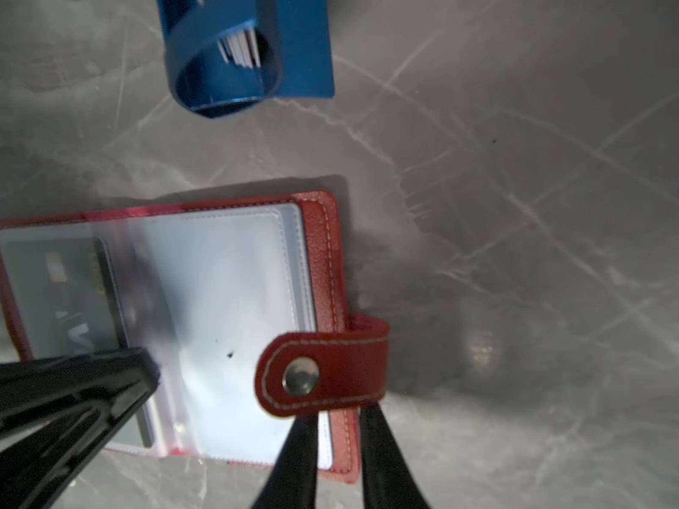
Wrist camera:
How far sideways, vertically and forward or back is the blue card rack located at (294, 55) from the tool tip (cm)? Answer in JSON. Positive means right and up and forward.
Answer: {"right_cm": -1.0, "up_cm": 9.7, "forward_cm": 3.2}
